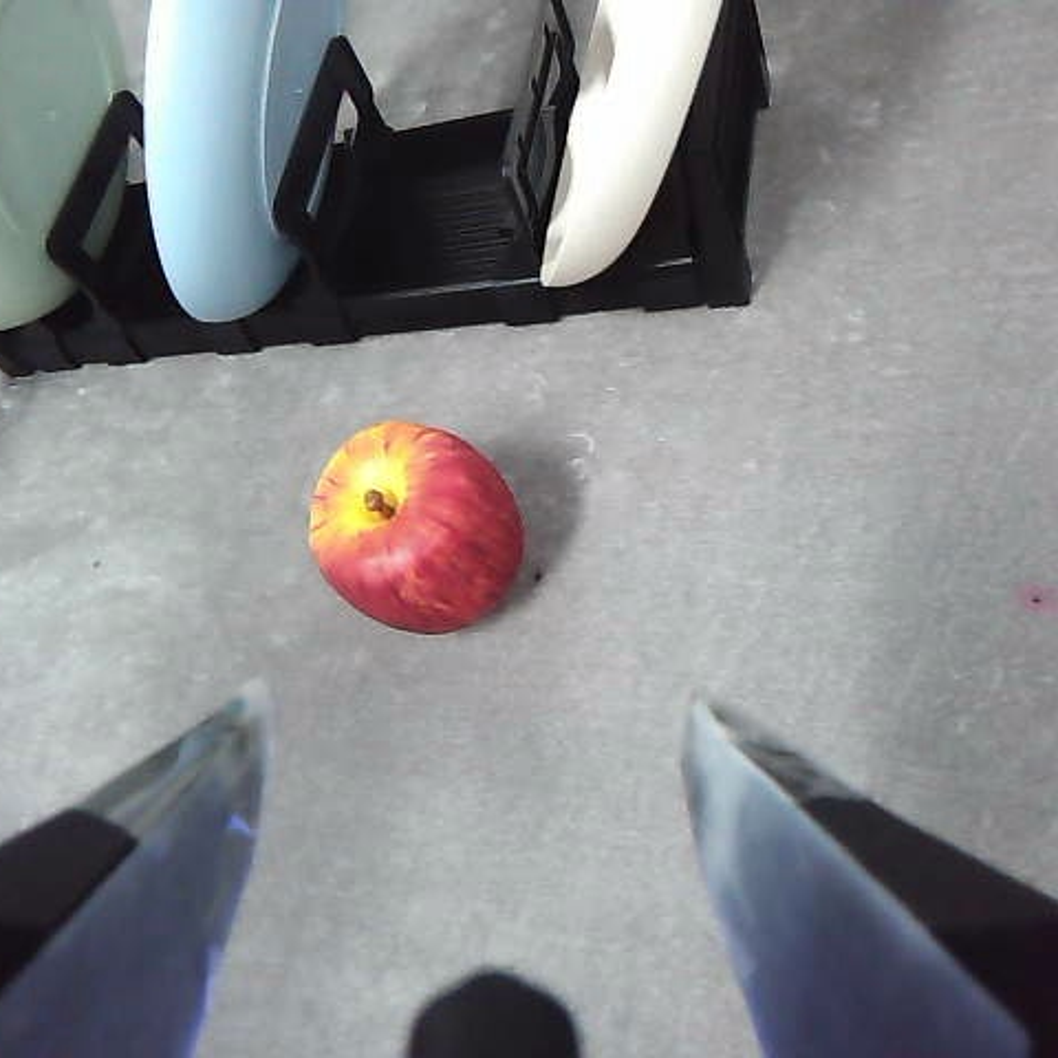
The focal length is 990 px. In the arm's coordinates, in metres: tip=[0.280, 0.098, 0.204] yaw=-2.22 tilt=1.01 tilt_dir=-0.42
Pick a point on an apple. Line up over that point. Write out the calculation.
Apple: pixel (413, 527)
Spot straight below the gripper: (710, 981)
Gap right in the picture ~ -0.067 m
Gap up in the picture ~ 0.124 m
Picture right, in the arm's axes = (cos(yaw), sin(yaw)) = (cos(-2.22), sin(-2.22)) = (-0.605, -0.797)
Picture up, in the arm's axes = (-sin(yaw), cos(yaw)) = (0.797, -0.605)
Move = gap right * picture right + gap up * picture up = -0.067 * (-0.605, -0.797) + 0.124 * (0.797, -0.605) = (0.139, -0.022) m
Goal = tip + move = (0.280, 0.098) + (0.139, -0.022) = (0.419, 0.076) m
Distance to move = sqrt(0.139**2 + (-0.022)**2) = 0.141 m
Lined up before moving (within 0.02 m)? 0.141 >= 0.02, so no
